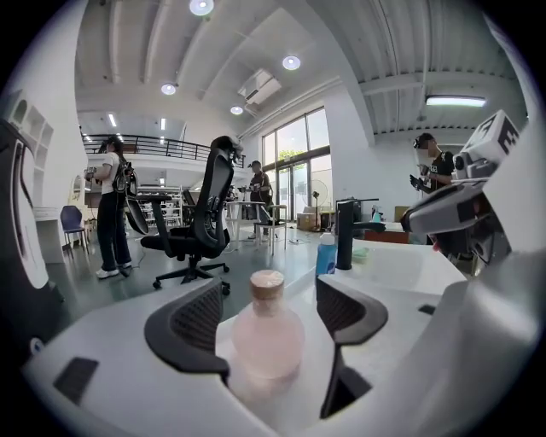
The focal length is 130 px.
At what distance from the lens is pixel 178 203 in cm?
483.2

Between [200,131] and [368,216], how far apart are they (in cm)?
740.2

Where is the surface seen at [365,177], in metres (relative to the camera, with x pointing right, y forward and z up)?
(2.592, 3.022, 1.076)

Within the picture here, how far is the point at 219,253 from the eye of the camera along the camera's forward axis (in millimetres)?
865

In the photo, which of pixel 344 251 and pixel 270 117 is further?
pixel 270 117

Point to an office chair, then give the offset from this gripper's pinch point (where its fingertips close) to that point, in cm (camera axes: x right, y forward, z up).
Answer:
(200, 225), offset (-45.2, 62.3, -0.3)

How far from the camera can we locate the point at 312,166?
452.5 centimetres

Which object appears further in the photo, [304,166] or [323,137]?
[304,166]

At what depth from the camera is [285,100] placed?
13.575ft

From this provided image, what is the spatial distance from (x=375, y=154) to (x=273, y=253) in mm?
3688

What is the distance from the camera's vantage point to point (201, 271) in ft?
3.126

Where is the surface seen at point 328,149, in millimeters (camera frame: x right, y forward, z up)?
(1965, 3933, 2315)

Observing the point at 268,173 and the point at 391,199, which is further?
the point at 268,173

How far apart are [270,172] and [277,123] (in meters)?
2.348

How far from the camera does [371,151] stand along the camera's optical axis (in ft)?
9.180

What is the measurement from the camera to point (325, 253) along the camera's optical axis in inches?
9.72

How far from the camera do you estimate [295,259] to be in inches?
63.77

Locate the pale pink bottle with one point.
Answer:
(267,341)

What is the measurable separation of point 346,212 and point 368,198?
3687mm
